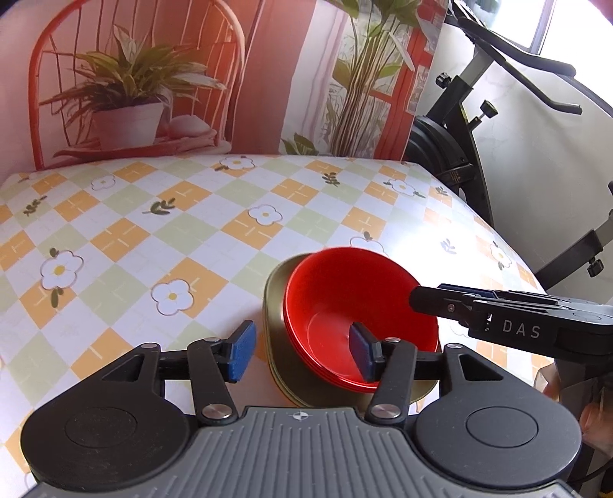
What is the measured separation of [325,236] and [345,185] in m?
0.154

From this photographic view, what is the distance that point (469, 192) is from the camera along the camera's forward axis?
75.1 cm

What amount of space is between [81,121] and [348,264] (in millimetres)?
534

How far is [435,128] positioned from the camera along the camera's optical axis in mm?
766

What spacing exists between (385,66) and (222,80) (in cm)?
40.1

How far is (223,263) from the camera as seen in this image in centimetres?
29.9

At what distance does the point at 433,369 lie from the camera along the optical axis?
0.089 metres

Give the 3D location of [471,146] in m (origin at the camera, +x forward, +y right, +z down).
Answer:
(0.700, 0.512, -0.336)

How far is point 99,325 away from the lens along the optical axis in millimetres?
211

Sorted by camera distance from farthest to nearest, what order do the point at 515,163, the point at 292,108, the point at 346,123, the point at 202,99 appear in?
the point at 515,163, the point at 346,123, the point at 292,108, the point at 202,99

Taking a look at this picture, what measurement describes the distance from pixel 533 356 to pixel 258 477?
0.438m

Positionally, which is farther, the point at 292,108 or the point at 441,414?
the point at 292,108

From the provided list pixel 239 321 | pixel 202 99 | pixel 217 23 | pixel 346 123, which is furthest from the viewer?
pixel 346 123

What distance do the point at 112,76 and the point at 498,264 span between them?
0.764 metres

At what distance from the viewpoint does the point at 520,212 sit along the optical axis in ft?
2.754

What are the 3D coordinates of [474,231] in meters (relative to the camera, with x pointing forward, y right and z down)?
(0.486, 0.342, -0.054)

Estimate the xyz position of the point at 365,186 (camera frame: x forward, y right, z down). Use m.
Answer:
(0.490, 0.116, -0.129)

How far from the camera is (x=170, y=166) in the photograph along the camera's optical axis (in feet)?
1.351

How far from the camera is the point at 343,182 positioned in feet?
1.591

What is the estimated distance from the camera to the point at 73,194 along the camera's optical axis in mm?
315

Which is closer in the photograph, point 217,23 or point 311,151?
point 217,23

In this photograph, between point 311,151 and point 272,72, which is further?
point 311,151

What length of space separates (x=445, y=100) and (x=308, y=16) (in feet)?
1.740
